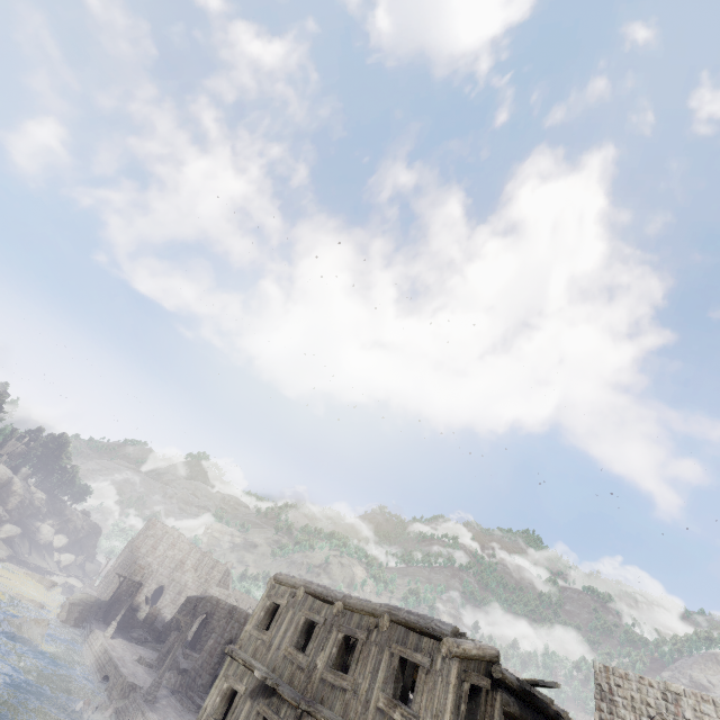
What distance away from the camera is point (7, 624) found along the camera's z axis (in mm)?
30766

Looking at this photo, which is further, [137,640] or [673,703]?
[137,640]

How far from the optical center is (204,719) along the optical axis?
12469mm

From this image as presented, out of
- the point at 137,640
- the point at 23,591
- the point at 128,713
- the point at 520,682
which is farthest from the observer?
the point at 23,591

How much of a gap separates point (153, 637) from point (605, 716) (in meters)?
48.4

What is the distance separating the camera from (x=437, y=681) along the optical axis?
9070 millimetres

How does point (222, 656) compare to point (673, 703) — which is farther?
point (222, 656)

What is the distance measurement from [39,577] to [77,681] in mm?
31987

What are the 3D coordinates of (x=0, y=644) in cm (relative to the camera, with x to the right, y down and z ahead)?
(-2725, 2154, 2730)

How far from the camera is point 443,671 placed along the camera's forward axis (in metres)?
9.12

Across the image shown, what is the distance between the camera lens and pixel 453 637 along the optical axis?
969cm

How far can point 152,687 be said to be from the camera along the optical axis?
79.7 ft

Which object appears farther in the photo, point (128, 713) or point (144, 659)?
point (144, 659)

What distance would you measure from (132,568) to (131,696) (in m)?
31.2

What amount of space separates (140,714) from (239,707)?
1761cm

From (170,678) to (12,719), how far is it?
1300cm

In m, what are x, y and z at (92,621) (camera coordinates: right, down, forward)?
(-30.38, 29.74, 40.94)

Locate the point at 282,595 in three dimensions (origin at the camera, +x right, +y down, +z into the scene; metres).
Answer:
(-3.11, 9.51, 14.53)

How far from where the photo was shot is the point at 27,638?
1199 inches

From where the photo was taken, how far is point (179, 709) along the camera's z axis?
25578 millimetres

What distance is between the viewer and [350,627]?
11602 mm

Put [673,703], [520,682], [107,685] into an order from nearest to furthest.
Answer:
[520,682] < [673,703] < [107,685]

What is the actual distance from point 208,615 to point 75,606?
15511 mm
